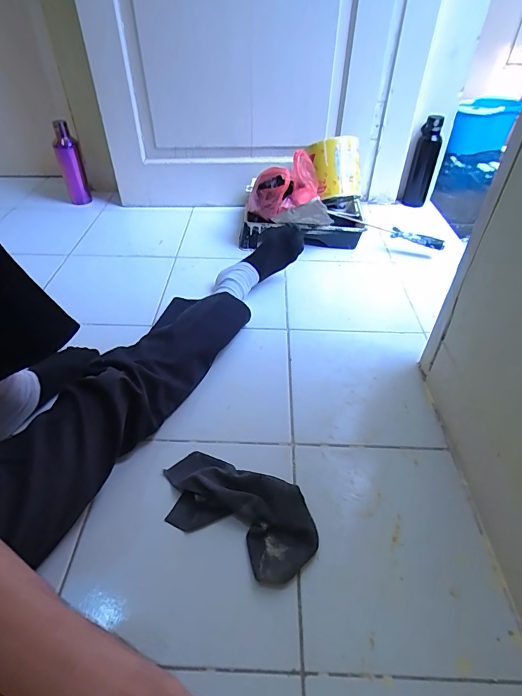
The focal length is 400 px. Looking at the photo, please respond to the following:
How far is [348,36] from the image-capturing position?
1127 millimetres

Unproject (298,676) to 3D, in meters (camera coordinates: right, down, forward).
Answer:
(0.041, 0.362, 0.433)

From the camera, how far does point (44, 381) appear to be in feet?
2.234

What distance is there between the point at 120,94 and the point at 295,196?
58.8 centimetres

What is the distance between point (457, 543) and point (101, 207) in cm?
131.7

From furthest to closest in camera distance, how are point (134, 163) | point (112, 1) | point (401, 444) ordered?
1. point (134, 163)
2. point (112, 1)
3. point (401, 444)

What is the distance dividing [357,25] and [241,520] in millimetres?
1220

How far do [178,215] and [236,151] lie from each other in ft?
0.873

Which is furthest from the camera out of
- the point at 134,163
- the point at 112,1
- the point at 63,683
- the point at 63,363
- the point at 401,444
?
the point at 134,163

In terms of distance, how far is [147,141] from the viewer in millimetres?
1210

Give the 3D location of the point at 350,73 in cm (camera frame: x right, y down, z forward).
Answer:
(26.4, -81.5, 119.5)

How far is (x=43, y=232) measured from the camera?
1280mm

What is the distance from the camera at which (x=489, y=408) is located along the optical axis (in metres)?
0.665

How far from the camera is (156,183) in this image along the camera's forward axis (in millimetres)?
1273

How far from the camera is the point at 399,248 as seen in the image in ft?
3.696

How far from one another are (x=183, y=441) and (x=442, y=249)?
86.1 cm

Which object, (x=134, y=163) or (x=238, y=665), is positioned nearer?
(x=238, y=665)

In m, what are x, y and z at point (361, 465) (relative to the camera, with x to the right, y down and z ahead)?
(0.159, 0.186, 0.631)

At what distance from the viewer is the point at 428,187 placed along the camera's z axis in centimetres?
152.1

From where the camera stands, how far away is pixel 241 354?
0.843 meters

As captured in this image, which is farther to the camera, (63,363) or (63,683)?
(63,363)

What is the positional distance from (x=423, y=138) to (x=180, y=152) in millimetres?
787

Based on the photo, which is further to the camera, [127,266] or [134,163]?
[134,163]
